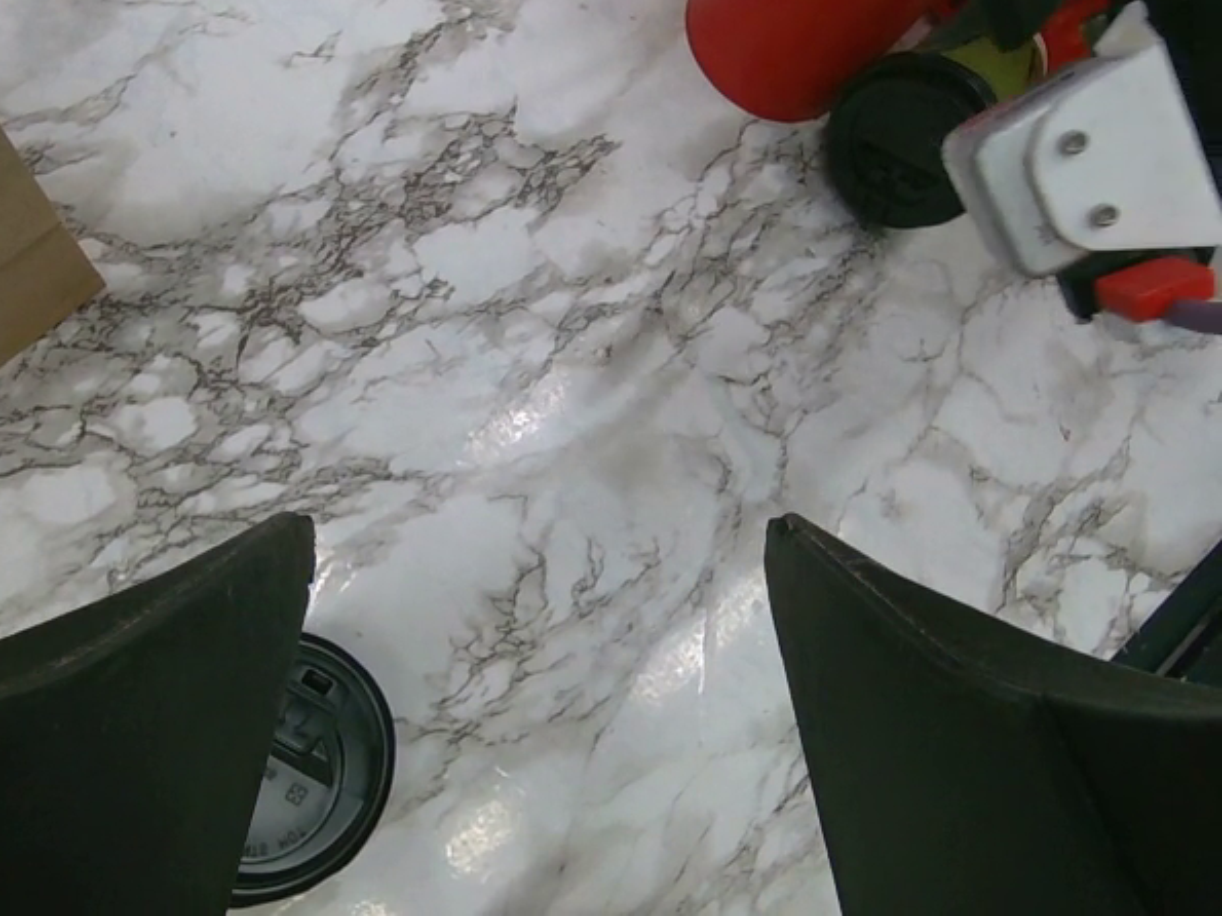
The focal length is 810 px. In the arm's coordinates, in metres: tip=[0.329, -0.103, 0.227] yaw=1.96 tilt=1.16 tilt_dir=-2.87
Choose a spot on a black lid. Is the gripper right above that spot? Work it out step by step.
Black lid: at (896, 113)
Going straight down, the gripper lands at: (429, 603)
Error right in the image: about 0.211 m
Error up in the image: about 0.235 m
Image right, in the arm's axes = (cos(yaw), sin(yaw)) = (cos(1.96), sin(1.96)) = (-0.379, 0.925)
Image up, in the arm's axes = (-sin(yaw), cos(yaw)) = (-0.925, -0.379)
Move = error right * image right + error up * image up = 0.211 * (-0.379, 0.925) + 0.235 * (-0.925, -0.379) = (-0.297, 0.106) m
New position = tip + move = (0.329, -0.103) + (-0.297, 0.106) = (0.032, 0.003) m
Distance to move = sqrt((-0.297)^2 + 0.106^2) = 0.315 m
Lined up (within 0.02 m)? 0.315 >= 0.02, so no
